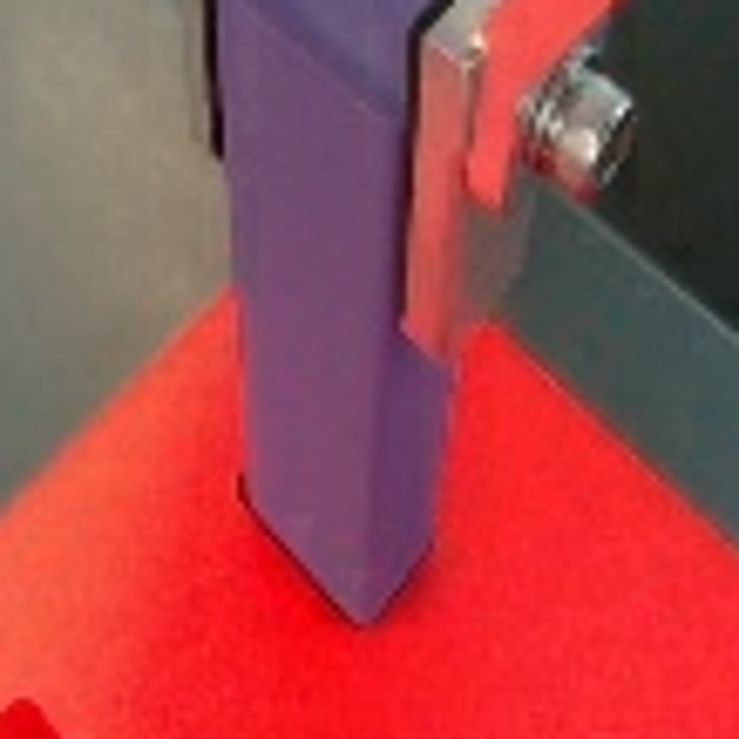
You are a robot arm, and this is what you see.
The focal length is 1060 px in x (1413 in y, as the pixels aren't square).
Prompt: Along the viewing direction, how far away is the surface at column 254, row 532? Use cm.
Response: Approximately 20 cm.

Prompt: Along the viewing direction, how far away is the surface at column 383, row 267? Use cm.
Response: Approximately 14 cm.

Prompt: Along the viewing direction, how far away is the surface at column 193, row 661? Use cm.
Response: Approximately 19 cm.

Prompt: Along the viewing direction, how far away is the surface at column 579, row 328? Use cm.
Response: Approximately 29 cm.

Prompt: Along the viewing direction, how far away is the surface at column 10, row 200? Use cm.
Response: Approximately 30 cm.

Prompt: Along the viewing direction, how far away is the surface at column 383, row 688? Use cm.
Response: Approximately 19 cm.

